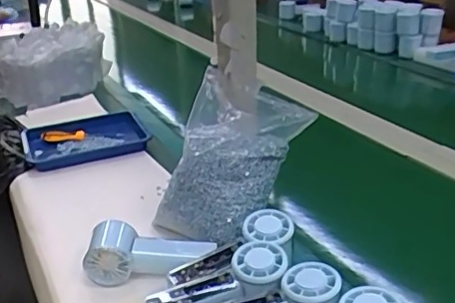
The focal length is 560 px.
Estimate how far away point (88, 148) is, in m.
1.008
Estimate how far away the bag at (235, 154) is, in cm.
70.0
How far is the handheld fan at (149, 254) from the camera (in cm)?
66.0
